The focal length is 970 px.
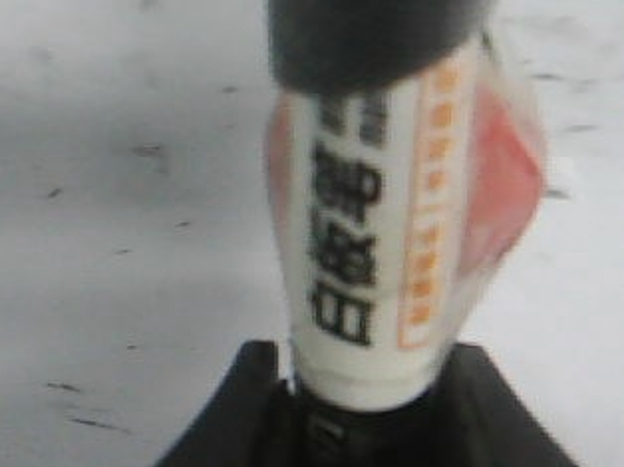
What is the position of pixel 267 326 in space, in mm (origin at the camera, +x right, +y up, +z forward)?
(-9, -18, 193)

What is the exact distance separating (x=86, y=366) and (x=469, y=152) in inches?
5.42

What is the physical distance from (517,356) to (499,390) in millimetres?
88

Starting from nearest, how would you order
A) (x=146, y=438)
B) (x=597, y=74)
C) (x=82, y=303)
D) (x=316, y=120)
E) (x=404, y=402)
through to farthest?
(x=316, y=120)
(x=404, y=402)
(x=597, y=74)
(x=82, y=303)
(x=146, y=438)

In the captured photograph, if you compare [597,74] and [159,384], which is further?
[159,384]

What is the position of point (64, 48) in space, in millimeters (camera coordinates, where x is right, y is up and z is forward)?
(-39, 29, 156)

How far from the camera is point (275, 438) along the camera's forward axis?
0.327ft

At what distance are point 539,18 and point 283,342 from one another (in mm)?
86

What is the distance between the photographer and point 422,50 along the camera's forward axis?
71mm

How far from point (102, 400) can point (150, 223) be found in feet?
0.18

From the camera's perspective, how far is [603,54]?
0.473ft

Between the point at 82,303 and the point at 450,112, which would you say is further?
the point at 82,303

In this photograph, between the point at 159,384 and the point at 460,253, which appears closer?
the point at 460,253

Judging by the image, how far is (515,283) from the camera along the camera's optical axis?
17.8cm

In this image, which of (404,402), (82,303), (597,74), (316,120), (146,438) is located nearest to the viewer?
(316,120)

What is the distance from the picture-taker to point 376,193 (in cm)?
8.0

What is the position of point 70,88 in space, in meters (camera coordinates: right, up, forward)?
(-0.039, 0.024, 0.161)

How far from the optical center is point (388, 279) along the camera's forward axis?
86 millimetres

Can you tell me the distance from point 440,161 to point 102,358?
5.51 inches

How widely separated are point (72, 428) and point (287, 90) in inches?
6.43

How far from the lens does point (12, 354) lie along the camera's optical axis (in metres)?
0.21

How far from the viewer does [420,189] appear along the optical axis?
0.08m

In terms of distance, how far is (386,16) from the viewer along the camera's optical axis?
2.72 inches
